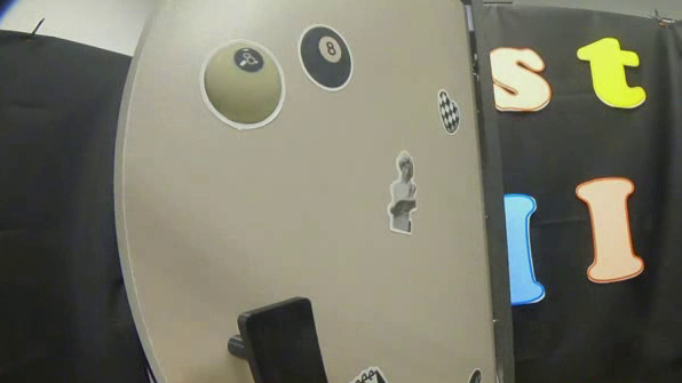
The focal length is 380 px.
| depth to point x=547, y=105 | 808 mm |
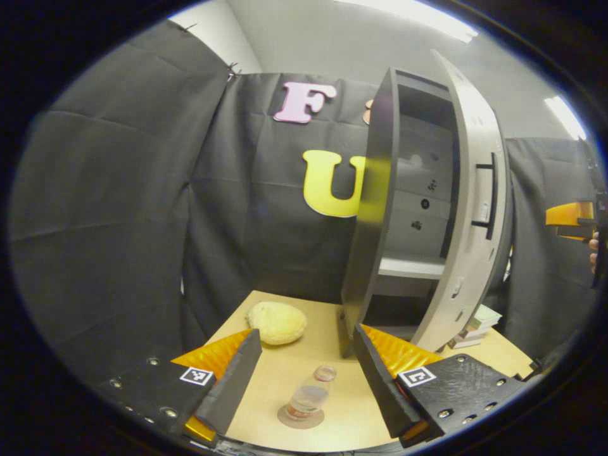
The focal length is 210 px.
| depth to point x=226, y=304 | 892 mm |
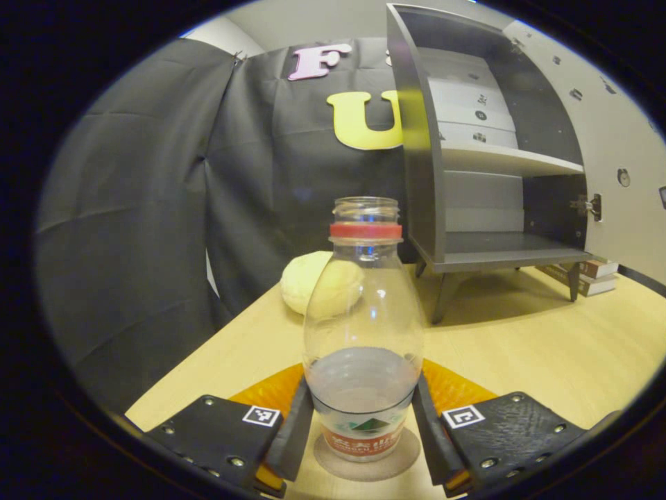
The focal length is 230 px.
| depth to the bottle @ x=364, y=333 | 83 mm |
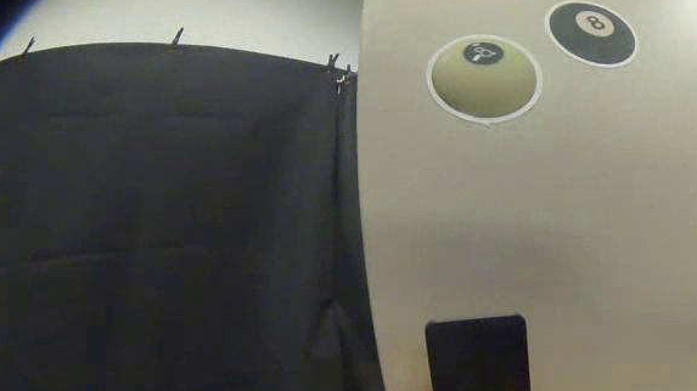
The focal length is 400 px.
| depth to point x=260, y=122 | 1350 mm |
